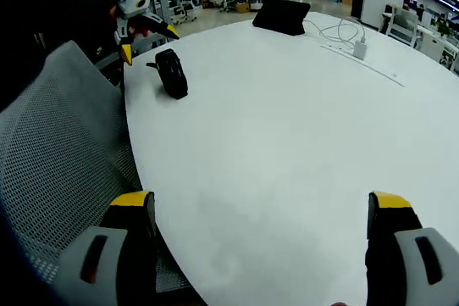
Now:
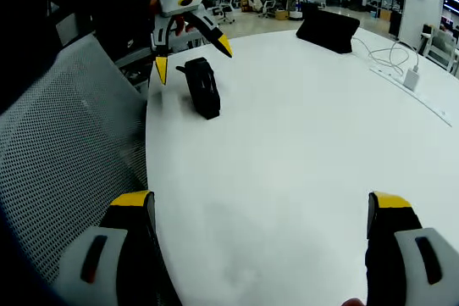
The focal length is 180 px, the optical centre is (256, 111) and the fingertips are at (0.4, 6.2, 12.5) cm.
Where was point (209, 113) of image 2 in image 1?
[179, 93]
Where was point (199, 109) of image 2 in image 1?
[170, 92]
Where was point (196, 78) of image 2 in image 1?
[165, 65]
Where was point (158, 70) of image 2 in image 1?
[126, 58]
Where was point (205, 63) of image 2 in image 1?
[172, 52]
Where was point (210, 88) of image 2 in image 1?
[177, 72]
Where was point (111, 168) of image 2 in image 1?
[102, 165]
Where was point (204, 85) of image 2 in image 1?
[172, 70]
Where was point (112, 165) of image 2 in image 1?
[102, 163]
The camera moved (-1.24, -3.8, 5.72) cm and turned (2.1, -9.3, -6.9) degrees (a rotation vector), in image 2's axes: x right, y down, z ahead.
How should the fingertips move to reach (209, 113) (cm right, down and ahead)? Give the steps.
Match in image 1: (179, 93)
Lens distortion: too large to triangulate
Estimated depth ~ 30.1 cm
Right of the camera = (x - centre x) * depth / focal length = (209 - 256) * 30.1 / 180 = -7.9 cm
Down from the camera = (y - centre y) * depth / focal length = (113 - 111) * 30.1 / 180 = 0.3 cm
From the fingertips = (right, down, depth) - fingertips = (-7.9, 0.3, 30.1) - (0.4, 6.2, 12.5) = (-8.3, -5.9, 17.6) cm
Between the fingers? no
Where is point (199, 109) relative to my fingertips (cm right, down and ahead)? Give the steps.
Match in image 1: (170, 92)
Lens distortion: too large to triangulate
Estimated depth ~ 30.5 cm
Right of the camera ~ -9.9 cm
Down from the camera ~ -0.3 cm
From the fingertips = (right, down, depth) - fingertips = (-9.9, -0.3, 30.5) - (0.4, 6.2, 12.5) = (-10.3, -6.5, 18.0) cm
Between the fingers? no
